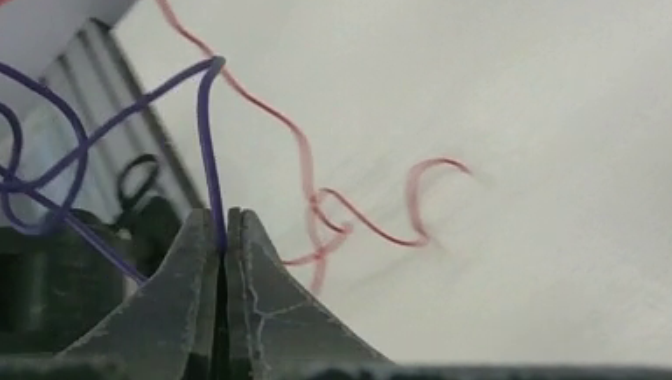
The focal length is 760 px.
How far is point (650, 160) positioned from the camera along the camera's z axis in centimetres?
36.1

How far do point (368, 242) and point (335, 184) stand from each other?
1.72 inches

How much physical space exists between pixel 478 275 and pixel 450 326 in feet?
0.09

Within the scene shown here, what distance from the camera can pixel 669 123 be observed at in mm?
361

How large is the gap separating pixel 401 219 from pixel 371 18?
0.13m

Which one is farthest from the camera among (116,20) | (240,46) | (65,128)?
(116,20)

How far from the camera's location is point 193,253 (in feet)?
0.38

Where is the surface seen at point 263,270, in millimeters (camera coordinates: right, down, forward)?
(-11, 11, 107)

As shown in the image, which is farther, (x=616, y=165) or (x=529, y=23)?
(x=529, y=23)

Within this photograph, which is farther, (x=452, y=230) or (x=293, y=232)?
(x=293, y=232)

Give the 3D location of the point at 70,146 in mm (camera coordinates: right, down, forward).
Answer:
(-219, -36, 600)

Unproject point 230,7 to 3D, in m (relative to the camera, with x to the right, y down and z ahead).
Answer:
(-0.078, -0.134, 0.544)

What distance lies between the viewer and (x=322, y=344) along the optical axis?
82 mm

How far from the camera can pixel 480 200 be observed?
0.40m

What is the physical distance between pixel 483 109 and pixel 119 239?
20.5 centimetres

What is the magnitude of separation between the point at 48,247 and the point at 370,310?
0.17 meters

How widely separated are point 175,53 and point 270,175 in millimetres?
150

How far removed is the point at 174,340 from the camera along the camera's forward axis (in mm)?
82

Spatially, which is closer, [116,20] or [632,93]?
[632,93]

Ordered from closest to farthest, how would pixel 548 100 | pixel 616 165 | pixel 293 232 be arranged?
pixel 616 165 < pixel 548 100 < pixel 293 232

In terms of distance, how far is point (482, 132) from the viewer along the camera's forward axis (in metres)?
0.41

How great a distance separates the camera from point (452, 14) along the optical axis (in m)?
0.44

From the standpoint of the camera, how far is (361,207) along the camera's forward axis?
43.7 cm
